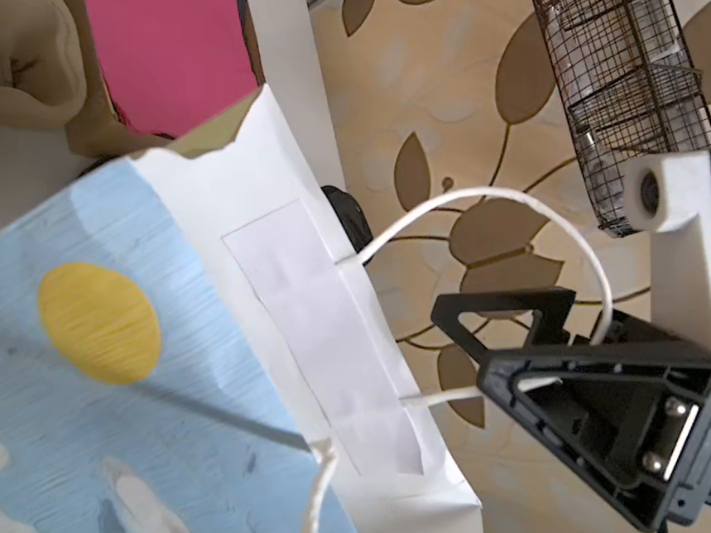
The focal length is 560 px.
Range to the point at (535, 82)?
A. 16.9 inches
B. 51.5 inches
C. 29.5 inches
C
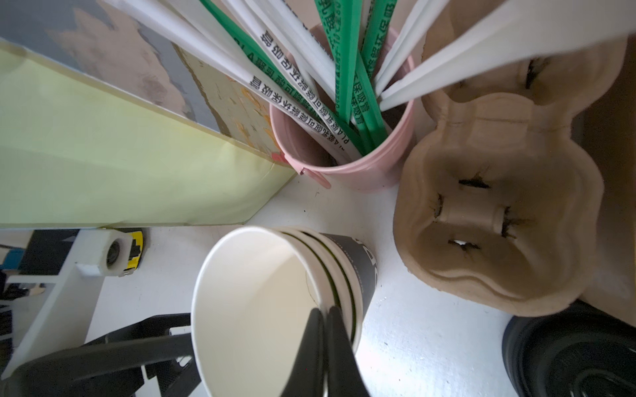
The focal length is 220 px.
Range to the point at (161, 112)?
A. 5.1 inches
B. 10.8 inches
A
